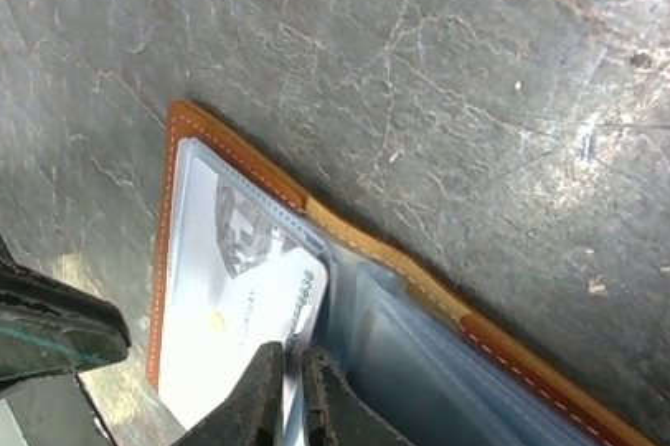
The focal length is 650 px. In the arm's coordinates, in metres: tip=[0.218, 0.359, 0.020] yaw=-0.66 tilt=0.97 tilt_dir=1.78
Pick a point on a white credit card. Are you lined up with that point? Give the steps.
White credit card: at (246, 279)
Where the gripper would land if it went straight down: (323, 345)
Error right in the picture ≈ -0.022 m
Error up in the picture ≈ 0.013 m
Picture right, in the arm's axes = (cos(yaw), sin(yaw)) = (cos(-0.66), sin(-0.66)) = (0.790, -0.613)
Picture up, in the arm's axes = (-sin(yaw), cos(yaw)) = (0.613, 0.790)
Move = error right · picture right + error up · picture up = -0.022 · (0.790, -0.613) + 0.013 · (0.613, 0.790) = (-0.009, 0.024) m
Goal = tip + move = (0.218, 0.359) + (-0.009, 0.024) = (0.209, 0.383) m
Distance to move = √((-0.009)² + 0.024²) = 0.026 m
Lined up (within 0.02 m)? 0.026 ≥ 0.02, so no
